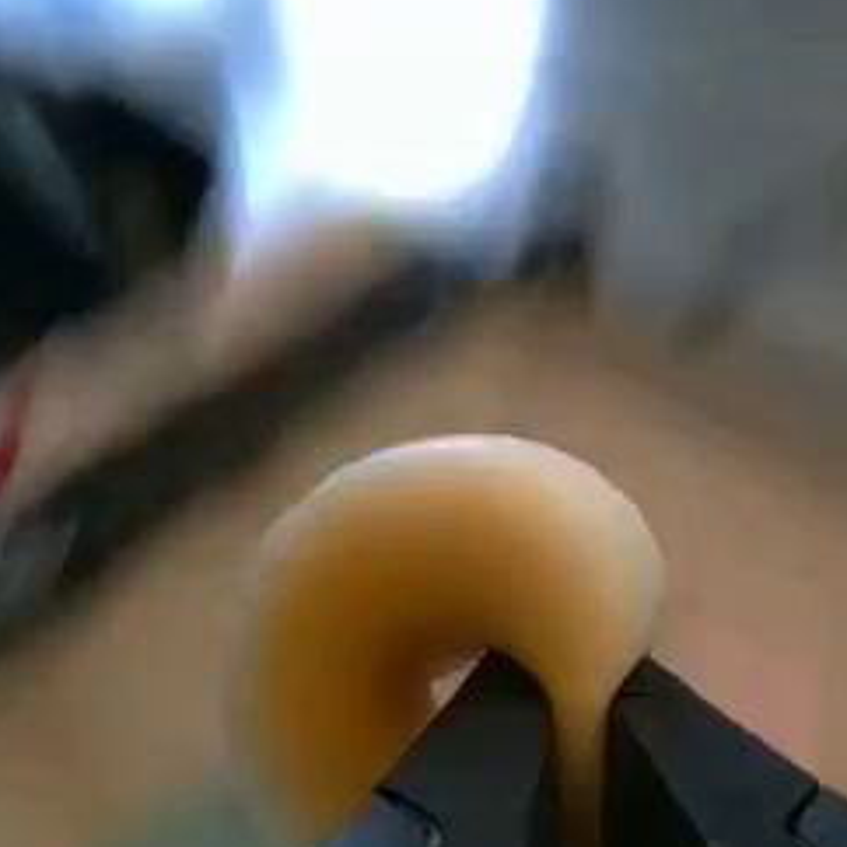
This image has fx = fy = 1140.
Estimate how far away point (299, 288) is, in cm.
62.4
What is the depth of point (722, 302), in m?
0.555
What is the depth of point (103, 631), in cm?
51.3
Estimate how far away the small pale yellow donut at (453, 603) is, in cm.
10.5
